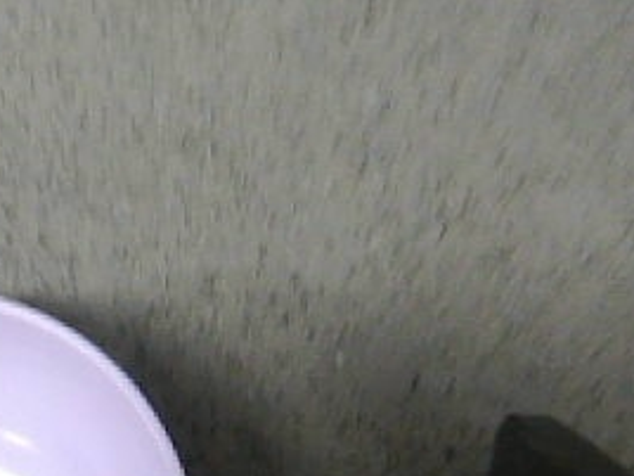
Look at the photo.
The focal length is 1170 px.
sensor-to-point (356, 271) distance:
13.5 inches
depth at point (121, 15):
14.6 inches
point (102, 384) vs point (602, 20) nearer:
point (102, 384)
measured distance point (121, 15) to point (557, 297):
6.2 inches
point (102, 384) ↔ point (602, 20) distance:
8.0 inches
distance from point (280, 387) to point (408, 408):
1.4 inches
point (280, 387) depth from viewpoint:
12.9 inches
